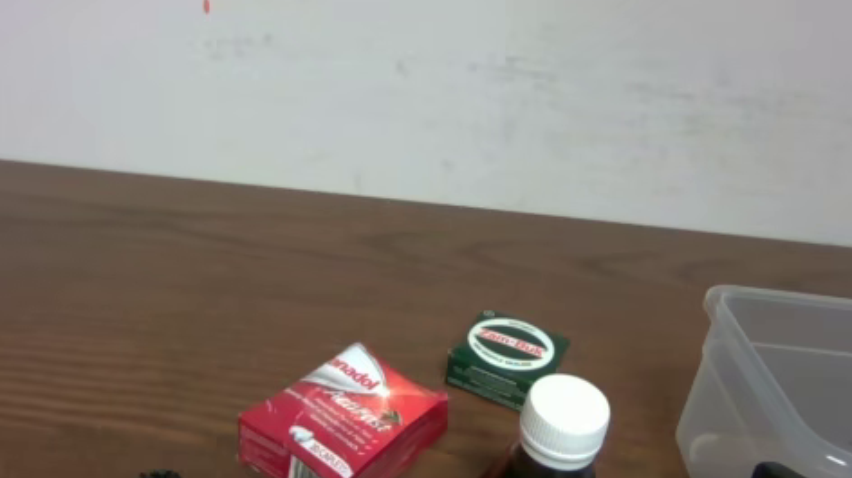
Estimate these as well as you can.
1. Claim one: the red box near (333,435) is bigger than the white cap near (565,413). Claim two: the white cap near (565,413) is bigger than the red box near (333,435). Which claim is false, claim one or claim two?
claim two
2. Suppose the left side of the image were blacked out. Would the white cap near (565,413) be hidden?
no
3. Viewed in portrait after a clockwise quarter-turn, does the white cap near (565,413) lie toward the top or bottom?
bottom
